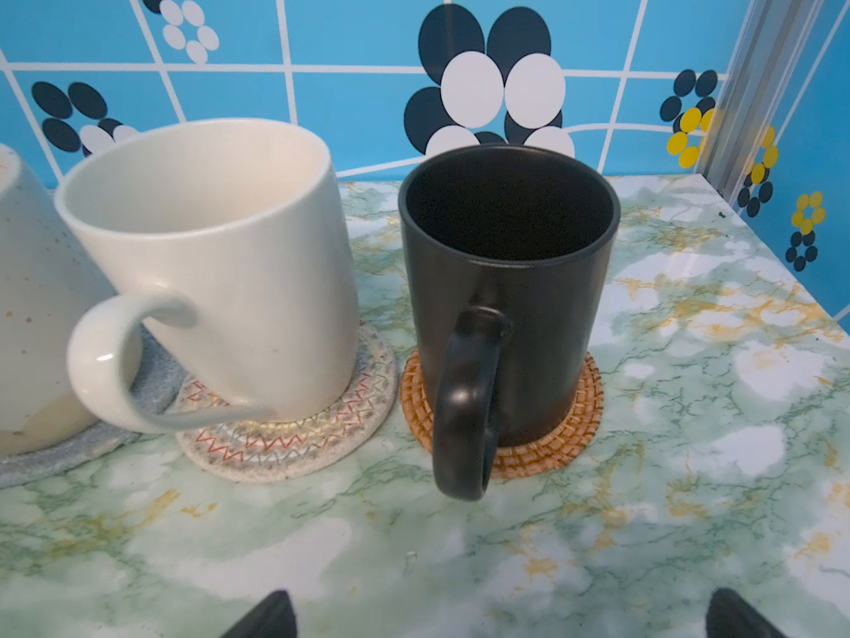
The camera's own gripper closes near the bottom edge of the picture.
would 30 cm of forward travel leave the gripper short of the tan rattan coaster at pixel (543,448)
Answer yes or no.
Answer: No
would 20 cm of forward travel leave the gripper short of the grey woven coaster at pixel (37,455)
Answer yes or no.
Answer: No
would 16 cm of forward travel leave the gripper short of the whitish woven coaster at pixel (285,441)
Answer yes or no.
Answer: No
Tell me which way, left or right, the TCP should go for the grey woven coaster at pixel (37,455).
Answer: Left
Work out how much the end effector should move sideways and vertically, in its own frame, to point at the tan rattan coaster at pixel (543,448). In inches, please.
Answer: 1.0 in right, 1.3 in down
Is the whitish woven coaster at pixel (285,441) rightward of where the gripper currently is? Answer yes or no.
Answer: No
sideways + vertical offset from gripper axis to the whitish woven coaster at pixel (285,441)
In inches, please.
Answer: 3.8 in left, 1.1 in down
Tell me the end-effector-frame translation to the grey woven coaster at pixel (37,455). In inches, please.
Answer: 8.0 in left, 1.1 in down, 3.5 in forward
